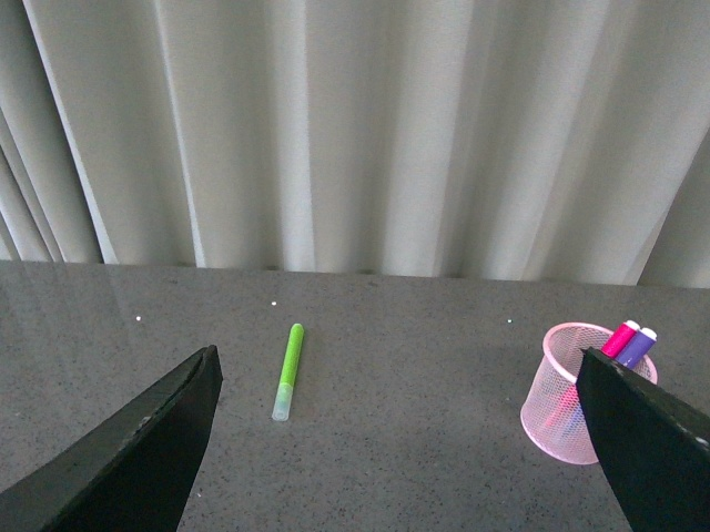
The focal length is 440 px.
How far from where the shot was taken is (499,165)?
612 millimetres

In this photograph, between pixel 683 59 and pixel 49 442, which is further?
pixel 683 59

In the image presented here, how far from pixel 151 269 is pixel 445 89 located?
47.2 centimetres

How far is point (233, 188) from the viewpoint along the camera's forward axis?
60.9 cm

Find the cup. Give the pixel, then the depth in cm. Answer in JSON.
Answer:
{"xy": [560, 401], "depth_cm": 37.9}

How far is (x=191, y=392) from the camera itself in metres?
0.083

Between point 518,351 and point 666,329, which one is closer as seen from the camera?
point 518,351

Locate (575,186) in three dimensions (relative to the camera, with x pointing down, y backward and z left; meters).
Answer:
(-0.123, -0.627, -0.314)

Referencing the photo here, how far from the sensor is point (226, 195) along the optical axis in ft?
1.997

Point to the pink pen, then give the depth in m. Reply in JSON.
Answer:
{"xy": [618, 338], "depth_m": 0.349}

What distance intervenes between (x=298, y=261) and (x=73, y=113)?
0.332 metres

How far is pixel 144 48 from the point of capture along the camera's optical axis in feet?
1.698

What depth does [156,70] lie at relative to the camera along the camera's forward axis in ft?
1.728

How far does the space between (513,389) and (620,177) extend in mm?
346

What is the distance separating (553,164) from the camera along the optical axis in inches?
21.87

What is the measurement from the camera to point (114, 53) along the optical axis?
0.513 metres

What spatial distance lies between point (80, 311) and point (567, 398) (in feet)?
1.833

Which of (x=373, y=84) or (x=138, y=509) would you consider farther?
(x=373, y=84)

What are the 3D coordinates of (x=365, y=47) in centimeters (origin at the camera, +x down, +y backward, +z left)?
(-25.9, -50.5, -1.2)
